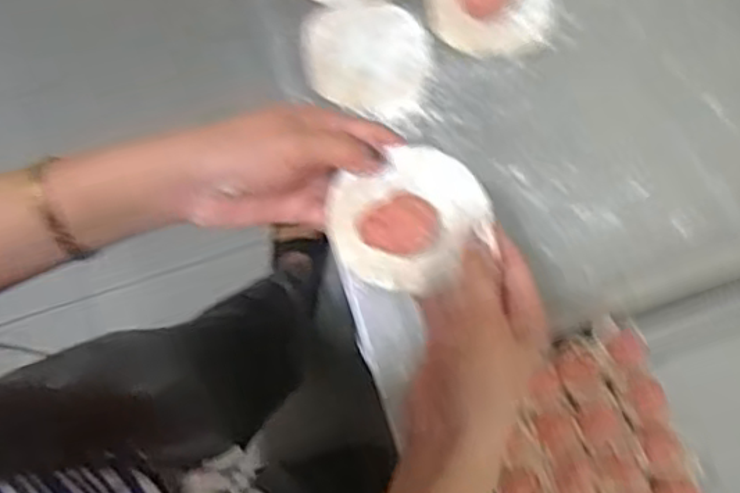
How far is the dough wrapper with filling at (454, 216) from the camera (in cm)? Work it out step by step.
Opposite edges: (326, 220), (495, 220)
Actual span ~ 9.1 cm
Span in pixels = 495 - 326 = 169 px
Focal length ~ 770 px
Distance from the camera = focal length * actual span / span in pixels = 770 * 9.1 / 169 = 41.5 cm
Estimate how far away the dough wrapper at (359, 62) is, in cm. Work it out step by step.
Opposite edges: (303, 62), (434, 62)
Actual span ~ 9.7 cm
Span in pixels = 434 - 303 = 131 px
Distance from the camera = focal length * actual span / span in pixels = 770 * 9.7 / 131 = 57.0 cm
